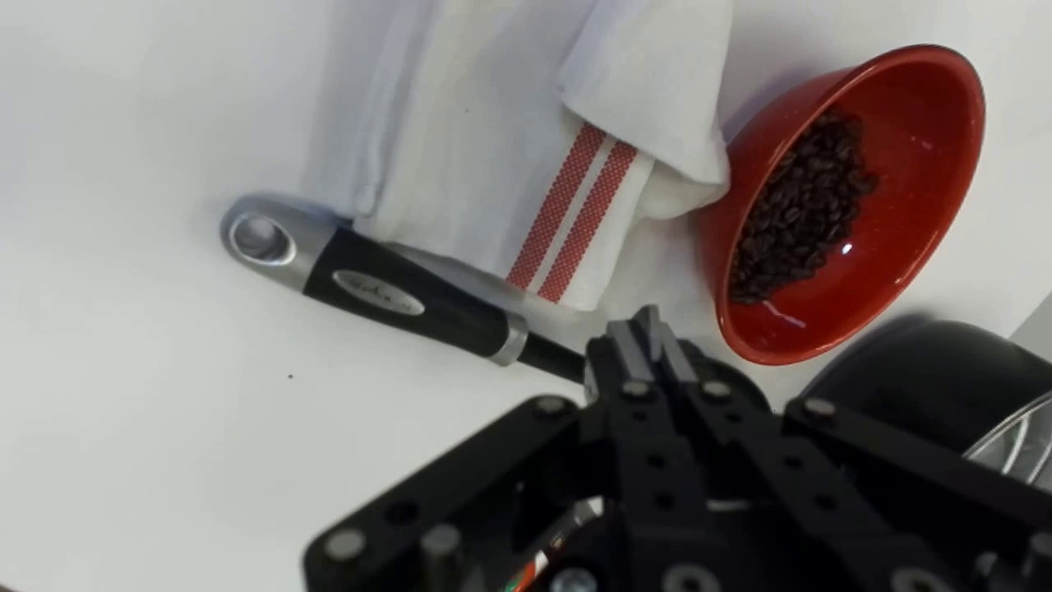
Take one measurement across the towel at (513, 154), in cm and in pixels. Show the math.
True size ≈ 15.0 cm
Edge pixels: (351, 154), (725, 154)
Size in pixels = 725 − 351 = 374 px
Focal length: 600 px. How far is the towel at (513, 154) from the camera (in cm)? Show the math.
Depth = focal length × true size ÷ size in pixels = 600 × 15.0 ÷ 374 = 24.1 cm
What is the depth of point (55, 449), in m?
0.230
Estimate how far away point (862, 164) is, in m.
0.334
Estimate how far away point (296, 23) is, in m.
0.195
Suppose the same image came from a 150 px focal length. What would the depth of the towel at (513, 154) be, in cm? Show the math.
Depth = focal length × true size ÷ size in pixels = 150 × 15.0 ÷ 374 = 6.0 cm
